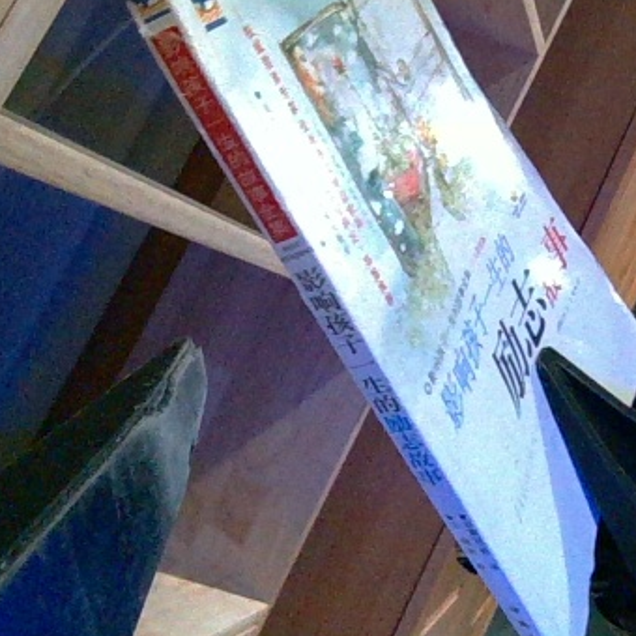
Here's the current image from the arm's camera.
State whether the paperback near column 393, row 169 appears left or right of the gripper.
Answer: left
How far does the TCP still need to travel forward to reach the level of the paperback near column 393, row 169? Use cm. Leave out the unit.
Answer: 13.1
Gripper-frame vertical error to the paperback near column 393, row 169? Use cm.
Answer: down: 3.4
